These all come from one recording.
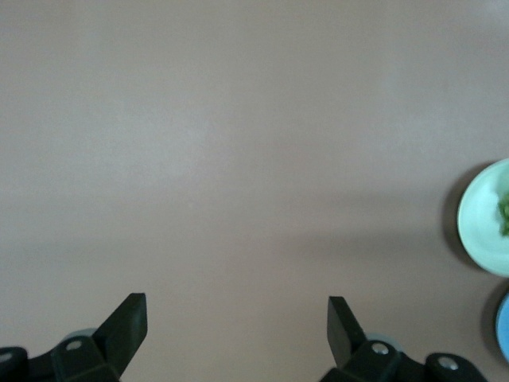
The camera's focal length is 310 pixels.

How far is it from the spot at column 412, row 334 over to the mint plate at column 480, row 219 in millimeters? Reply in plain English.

I get 233 millimetres.

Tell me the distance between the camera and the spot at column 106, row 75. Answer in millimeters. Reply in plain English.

Its depth is about 522 millimetres.

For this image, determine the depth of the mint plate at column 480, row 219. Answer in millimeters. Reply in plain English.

Depth: 519 millimetres.

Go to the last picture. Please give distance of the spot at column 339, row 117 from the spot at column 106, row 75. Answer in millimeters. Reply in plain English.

roughly 402 millimetres

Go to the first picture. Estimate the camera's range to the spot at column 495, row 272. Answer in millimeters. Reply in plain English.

It's about 517 millimetres away.

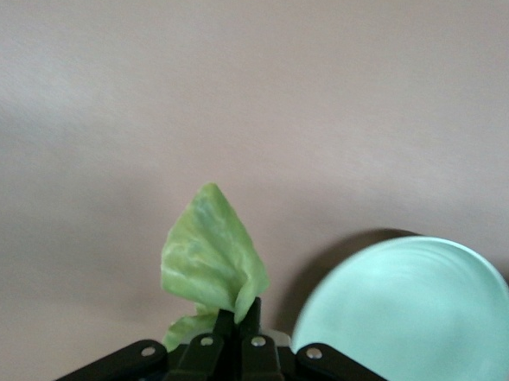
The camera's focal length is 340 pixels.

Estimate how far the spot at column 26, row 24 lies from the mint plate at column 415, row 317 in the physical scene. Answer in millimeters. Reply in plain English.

The distance is about 368 millimetres.

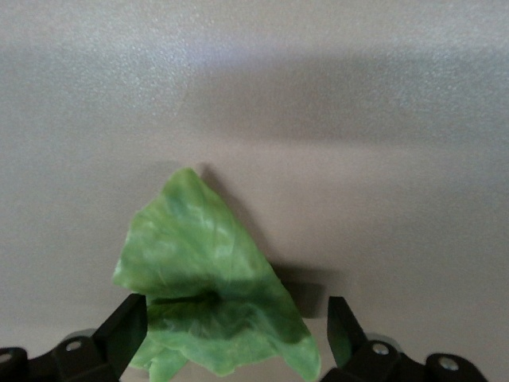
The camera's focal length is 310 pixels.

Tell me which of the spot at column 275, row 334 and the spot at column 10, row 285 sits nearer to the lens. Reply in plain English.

The nearer one is the spot at column 275, row 334.

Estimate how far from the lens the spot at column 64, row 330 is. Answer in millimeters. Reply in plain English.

Estimated at 170 millimetres.

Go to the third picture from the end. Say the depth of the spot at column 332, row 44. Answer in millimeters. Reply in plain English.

Roughly 511 millimetres.

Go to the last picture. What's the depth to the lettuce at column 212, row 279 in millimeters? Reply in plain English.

It's about 131 millimetres away.

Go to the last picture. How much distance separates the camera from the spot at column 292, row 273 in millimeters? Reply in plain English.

The depth is 148 millimetres.

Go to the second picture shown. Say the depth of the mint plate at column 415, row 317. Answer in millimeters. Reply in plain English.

Depth: 277 millimetres.

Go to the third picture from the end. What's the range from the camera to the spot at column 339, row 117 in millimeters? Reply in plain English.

520 millimetres, roughly.

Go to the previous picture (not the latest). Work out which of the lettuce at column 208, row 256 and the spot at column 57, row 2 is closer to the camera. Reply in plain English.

Going with the lettuce at column 208, row 256.

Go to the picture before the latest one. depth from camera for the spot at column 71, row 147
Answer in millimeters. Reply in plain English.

The depth is 245 millimetres.

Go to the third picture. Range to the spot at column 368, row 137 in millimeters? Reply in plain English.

Depth: 123 millimetres.

